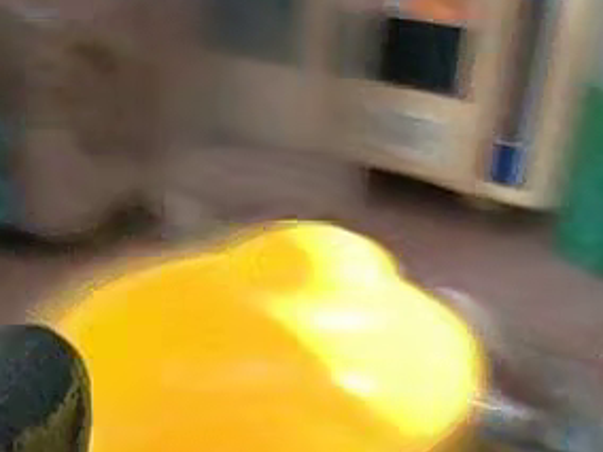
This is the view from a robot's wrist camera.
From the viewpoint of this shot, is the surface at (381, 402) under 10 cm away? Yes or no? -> no
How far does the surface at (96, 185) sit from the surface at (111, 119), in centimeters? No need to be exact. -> 3 cm
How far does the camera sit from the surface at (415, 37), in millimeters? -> 397 mm
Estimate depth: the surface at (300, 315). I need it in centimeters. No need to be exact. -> 26 cm
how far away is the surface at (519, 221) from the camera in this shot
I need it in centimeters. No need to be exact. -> 43 cm
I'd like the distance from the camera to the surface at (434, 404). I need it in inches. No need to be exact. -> 8 in
